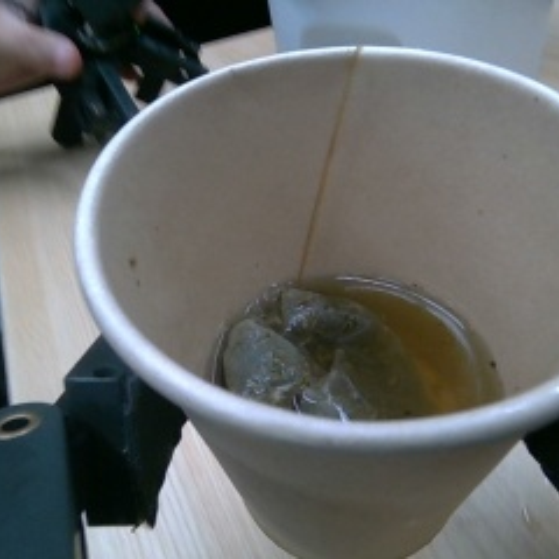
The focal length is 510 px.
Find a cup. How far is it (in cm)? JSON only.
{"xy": [492, 31], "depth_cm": 27.5}
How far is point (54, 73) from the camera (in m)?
0.299
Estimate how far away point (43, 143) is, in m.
0.398
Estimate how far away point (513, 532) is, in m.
0.147
